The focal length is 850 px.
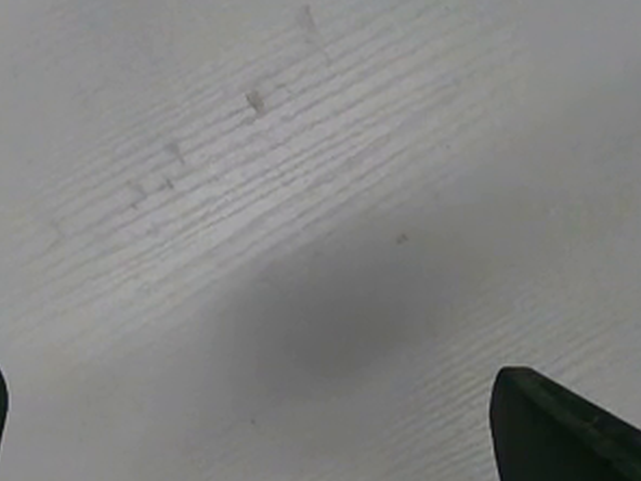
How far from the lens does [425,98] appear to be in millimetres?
264

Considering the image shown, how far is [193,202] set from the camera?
0.268 meters

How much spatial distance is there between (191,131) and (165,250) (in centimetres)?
3.9

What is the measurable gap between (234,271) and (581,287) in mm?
108

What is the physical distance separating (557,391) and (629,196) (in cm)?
15.1

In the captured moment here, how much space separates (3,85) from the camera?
269 mm

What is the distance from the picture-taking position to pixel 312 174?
0.266m

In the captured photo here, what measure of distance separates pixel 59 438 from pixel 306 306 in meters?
0.093

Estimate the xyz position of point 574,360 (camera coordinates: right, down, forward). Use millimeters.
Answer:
(79, 38, 266)

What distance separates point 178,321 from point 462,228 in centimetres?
9.4

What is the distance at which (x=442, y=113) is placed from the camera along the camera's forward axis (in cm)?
26.4

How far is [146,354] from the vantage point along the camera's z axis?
0.271 m

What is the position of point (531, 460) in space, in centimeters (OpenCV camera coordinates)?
(3.2, 3.3, 12.8)

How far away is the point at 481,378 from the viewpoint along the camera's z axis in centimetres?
26.7

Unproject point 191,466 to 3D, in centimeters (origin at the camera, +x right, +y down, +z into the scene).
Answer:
(-4.2, 7.4, 27.1)

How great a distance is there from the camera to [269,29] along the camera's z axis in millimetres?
265

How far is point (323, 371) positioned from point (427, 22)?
11.2 centimetres

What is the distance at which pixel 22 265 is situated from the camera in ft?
0.889
